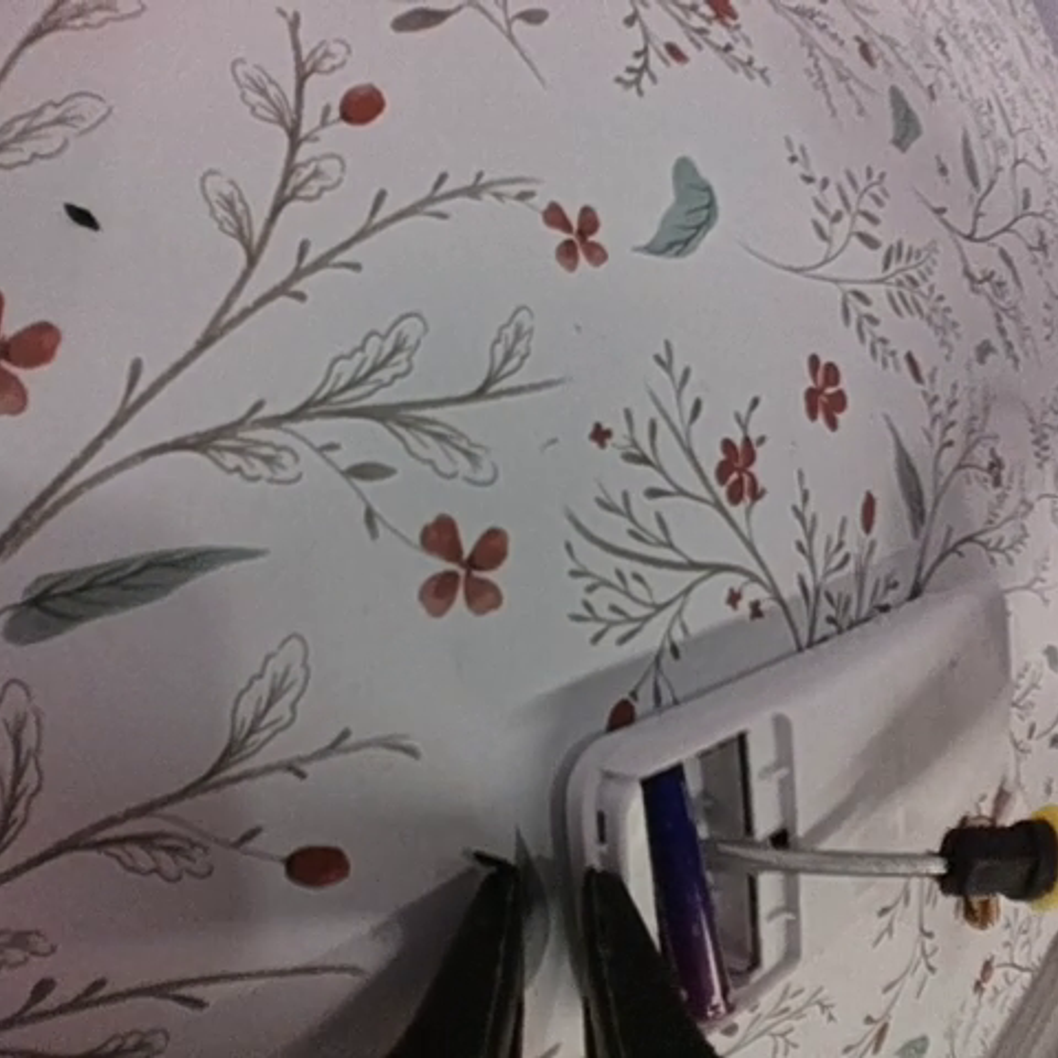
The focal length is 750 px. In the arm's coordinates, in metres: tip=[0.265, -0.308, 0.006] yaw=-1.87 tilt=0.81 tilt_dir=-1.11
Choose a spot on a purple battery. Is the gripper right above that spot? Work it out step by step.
Purple battery: at (675, 849)
Going straight down, the gripper lands at: (527, 887)
Error right in the image ≈ 0.013 m
Error up in the image ≈ 0.007 m
Image right, in the arm's axes = (cos(yaw), sin(yaw)) = (cos(-1.87), sin(-1.87)) = (-0.295, -0.956)
Image up, in the arm's axes = (-sin(yaw), cos(yaw)) = (0.956, -0.295)
Move = error right × image right + error up × image up = 0.013 × (-0.295, -0.956) + 0.007 × (0.956, -0.295) = (0.003, -0.014) m
Target = tip + move = (0.265, -0.308) + (0.003, -0.014) = (0.268, -0.322) m
Distance to move = √(0.003² + (-0.014)²) = 0.014 m
Lined up (within 0.02 m)? 0.014 < 0.02, so yes
